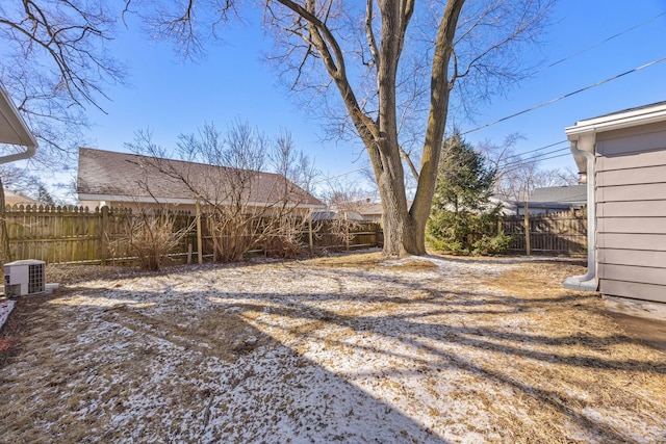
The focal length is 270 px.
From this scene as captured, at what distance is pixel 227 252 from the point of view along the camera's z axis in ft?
24.0

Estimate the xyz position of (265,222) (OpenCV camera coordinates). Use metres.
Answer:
(-2.02, 0.00, 8.17)

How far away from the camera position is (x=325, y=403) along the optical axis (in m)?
1.57

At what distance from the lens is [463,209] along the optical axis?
29.7 ft

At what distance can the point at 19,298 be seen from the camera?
148 inches

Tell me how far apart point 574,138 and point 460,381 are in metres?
3.92

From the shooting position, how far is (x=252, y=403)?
160cm

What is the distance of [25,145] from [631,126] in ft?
28.4

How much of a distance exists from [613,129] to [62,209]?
9.97 meters

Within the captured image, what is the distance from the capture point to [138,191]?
33.2ft

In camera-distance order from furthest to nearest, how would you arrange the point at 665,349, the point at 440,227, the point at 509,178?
1. the point at 509,178
2. the point at 440,227
3. the point at 665,349

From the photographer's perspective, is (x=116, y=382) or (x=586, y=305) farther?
(x=586, y=305)

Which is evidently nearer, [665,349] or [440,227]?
[665,349]

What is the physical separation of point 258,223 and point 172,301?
431 cm

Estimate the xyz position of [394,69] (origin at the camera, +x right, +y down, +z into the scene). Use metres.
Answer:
(1.54, -3.81, 6.75)

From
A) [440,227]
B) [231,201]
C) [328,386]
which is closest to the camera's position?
[328,386]

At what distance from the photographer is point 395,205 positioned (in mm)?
6715

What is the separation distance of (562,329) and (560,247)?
8.27 meters

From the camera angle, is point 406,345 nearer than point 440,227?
Yes

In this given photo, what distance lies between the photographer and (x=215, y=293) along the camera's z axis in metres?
3.90

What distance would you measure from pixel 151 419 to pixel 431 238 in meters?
9.30

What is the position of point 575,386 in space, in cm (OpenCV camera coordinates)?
(148, 100, 165)

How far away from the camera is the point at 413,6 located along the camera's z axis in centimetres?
734
